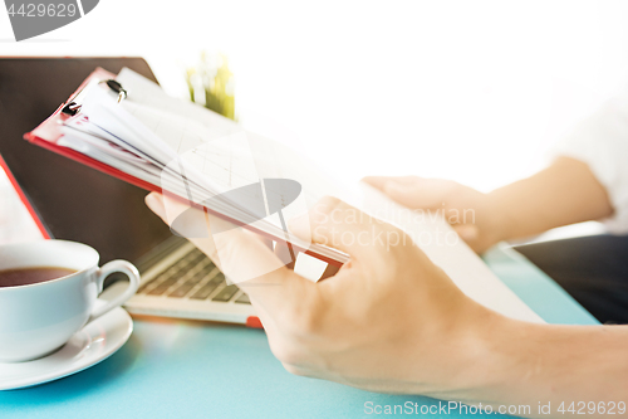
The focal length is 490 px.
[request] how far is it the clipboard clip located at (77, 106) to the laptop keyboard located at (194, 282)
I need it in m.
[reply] 0.196
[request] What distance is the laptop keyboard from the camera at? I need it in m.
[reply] 0.437
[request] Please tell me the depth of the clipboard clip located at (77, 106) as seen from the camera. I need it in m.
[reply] 0.290
